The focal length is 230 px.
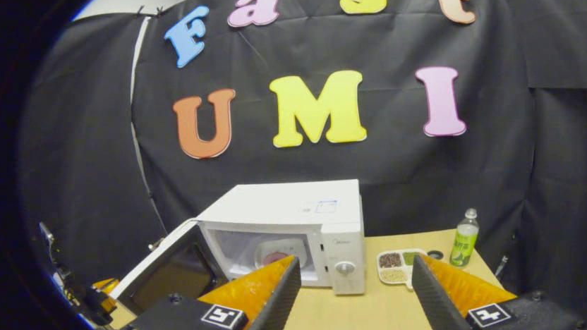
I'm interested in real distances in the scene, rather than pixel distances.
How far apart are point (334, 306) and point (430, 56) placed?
100.5cm

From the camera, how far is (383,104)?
0.77 meters

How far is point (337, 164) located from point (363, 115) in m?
0.24

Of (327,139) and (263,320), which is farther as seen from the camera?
(327,139)

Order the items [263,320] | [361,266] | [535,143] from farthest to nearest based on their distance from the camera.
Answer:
[535,143] > [361,266] > [263,320]

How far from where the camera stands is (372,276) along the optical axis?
1.761ft

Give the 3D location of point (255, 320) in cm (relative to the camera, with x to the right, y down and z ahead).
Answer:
(-2.1, 7.3, 7.4)

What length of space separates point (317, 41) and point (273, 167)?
59.7 cm

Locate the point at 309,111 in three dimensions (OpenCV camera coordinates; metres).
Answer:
(0.054, -0.233, 0.837)

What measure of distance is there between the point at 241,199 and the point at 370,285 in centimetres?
46.2

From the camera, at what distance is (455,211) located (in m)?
0.75

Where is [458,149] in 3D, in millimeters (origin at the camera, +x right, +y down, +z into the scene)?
(626, -74, 698)

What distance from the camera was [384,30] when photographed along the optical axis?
690mm

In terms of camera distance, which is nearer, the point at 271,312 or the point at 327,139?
the point at 271,312

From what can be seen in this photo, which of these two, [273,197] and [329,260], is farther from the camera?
[273,197]

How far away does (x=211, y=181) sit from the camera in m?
0.99

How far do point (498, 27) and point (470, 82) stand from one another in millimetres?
390

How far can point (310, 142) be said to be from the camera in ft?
2.83

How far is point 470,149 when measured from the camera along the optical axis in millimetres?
679

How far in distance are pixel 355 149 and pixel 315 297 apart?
60.0cm

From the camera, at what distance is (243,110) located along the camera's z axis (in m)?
0.88

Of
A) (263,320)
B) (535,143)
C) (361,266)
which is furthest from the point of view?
(535,143)

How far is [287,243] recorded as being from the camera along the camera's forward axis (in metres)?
0.66
